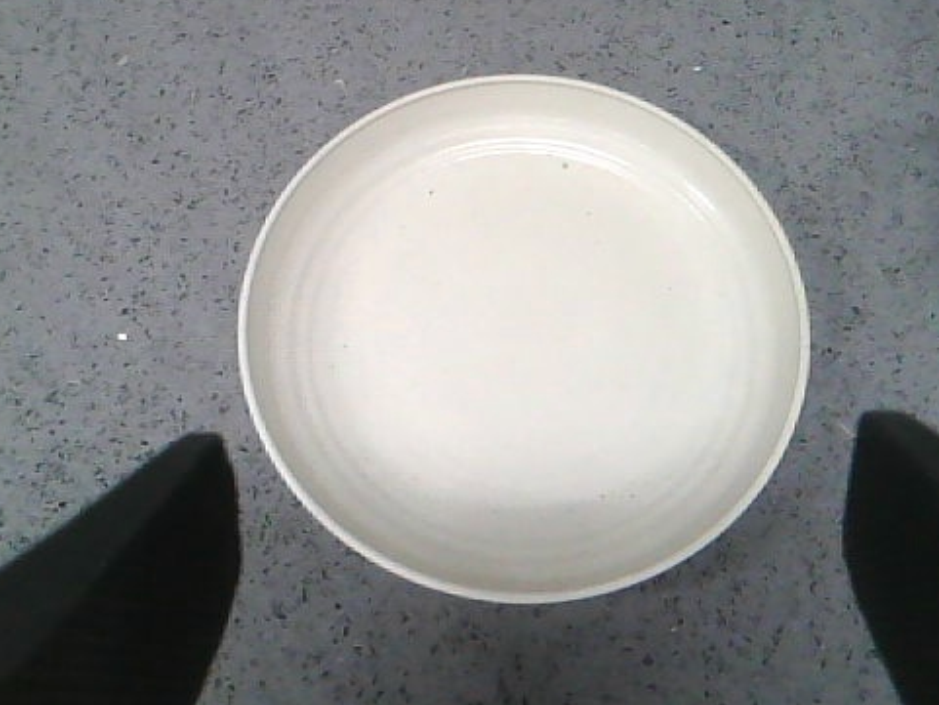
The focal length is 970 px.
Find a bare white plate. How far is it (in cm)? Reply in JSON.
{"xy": [526, 323], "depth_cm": 34.8}
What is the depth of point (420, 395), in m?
0.333
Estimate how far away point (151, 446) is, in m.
0.331
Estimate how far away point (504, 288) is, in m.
0.354
